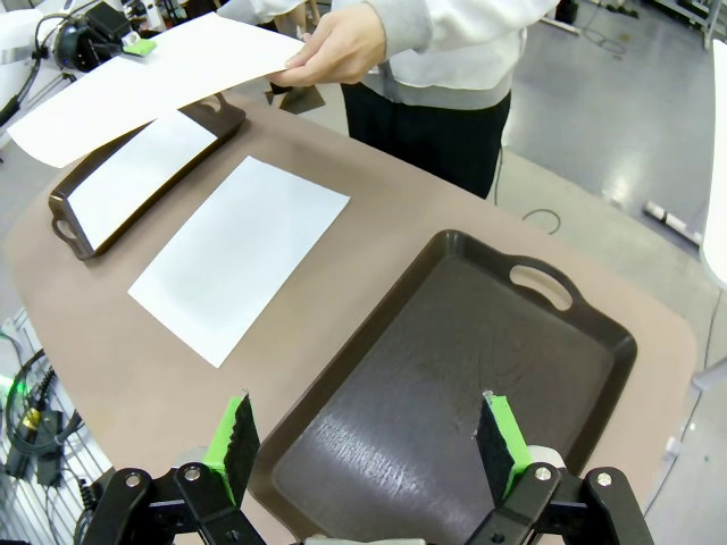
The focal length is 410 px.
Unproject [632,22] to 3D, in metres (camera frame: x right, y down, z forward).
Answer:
(2.055, -1.963, 2.121)

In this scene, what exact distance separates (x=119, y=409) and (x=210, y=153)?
413 millimetres

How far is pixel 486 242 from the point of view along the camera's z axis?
492 millimetres

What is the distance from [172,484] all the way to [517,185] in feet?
5.806

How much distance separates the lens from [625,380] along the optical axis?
37.0 centimetres

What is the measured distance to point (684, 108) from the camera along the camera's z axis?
1654 millimetres

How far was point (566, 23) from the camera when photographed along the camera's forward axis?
213.6 cm

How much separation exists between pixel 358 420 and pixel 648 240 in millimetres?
1524

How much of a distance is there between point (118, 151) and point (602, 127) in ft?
6.540

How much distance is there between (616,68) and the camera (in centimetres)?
185.4

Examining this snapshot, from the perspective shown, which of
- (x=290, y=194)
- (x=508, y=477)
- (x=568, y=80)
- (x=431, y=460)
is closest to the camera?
(x=508, y=477)

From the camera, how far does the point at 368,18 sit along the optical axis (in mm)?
337

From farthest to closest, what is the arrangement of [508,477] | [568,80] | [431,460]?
[568,80], [431,460], [508,477]

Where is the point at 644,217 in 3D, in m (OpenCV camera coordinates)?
(1.191, -0.280, 1.412)

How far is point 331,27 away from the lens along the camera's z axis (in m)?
0.338

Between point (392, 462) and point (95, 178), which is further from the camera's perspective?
point (95, 178)

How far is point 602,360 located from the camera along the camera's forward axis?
1.278ft

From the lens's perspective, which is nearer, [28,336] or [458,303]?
[458,303]

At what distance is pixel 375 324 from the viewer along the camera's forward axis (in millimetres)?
447

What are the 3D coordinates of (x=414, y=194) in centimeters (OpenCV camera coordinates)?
(7.4, -11.7, 52.6)

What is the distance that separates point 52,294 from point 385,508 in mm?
596

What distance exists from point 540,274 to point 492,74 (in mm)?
284

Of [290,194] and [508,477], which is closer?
[508,477]
